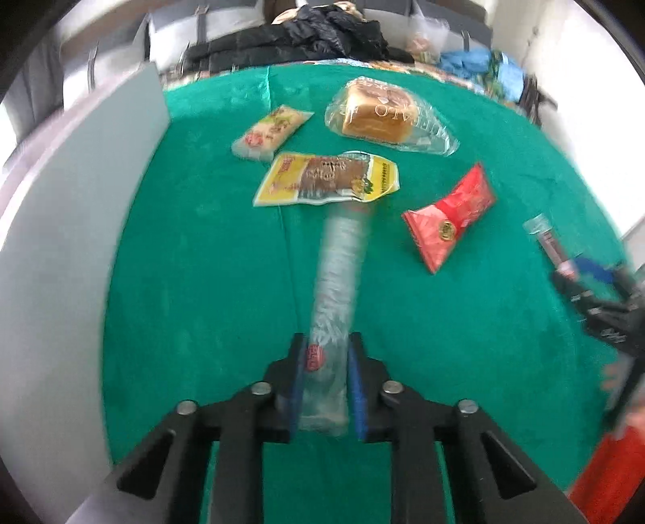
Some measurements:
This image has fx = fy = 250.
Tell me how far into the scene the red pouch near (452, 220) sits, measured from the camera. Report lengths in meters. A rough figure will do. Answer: Approximately 0.15 m.
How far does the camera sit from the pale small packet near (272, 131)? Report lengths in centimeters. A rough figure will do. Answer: The depth is 19 cm.
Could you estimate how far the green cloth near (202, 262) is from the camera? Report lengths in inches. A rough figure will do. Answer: Around 6 in.
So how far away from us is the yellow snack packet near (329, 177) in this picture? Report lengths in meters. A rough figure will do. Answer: Maybe 0.18 m.
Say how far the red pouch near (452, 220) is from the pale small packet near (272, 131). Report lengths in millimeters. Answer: Somewhere around 167 mm.
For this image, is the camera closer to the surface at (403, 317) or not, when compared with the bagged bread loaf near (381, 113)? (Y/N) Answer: Y.
